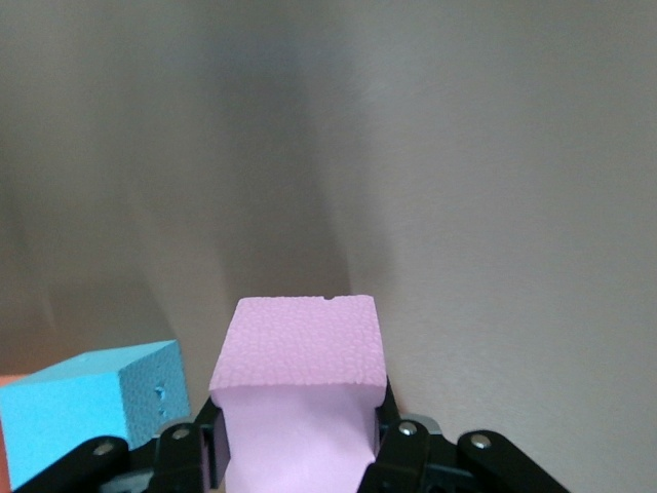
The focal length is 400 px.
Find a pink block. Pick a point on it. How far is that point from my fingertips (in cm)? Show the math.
Where the fingertips would meet: pixel (304, 392), depth ≈ 16.4 cm
Pink block: pixel (298, 385), depth ≈ 12.5 cm
Ahead = object depth − fingertip depth = 12.5 − 16.4 = -3.9 cm
Right of the fingertips ≈ 0.0 cm
Down from the fingertips ≈ -1.6 cm
Straight-line distance = √(ahead² + right² + down²) = √((-3.9)² + 0.0² + (-1.6)²) = 4.2 cm
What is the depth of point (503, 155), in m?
0.22
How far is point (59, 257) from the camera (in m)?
0.24
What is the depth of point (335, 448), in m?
0.13
